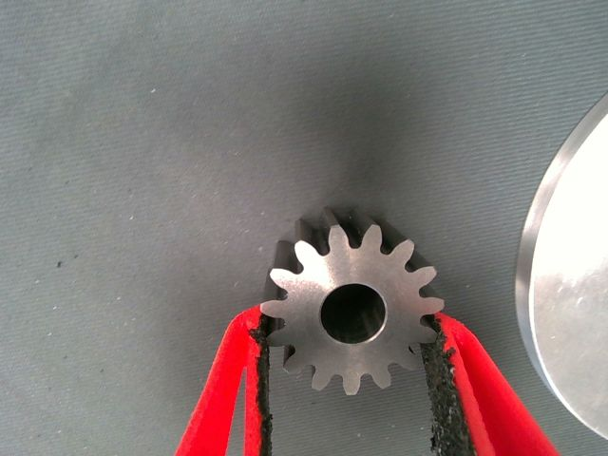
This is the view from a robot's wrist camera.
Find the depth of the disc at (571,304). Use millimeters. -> Depth: 108 millimetres.
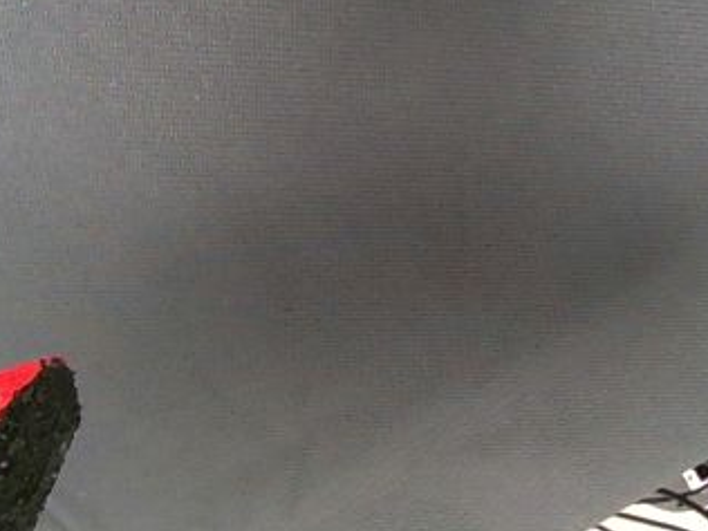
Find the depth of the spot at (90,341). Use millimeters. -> Depth: 183 millimetres.
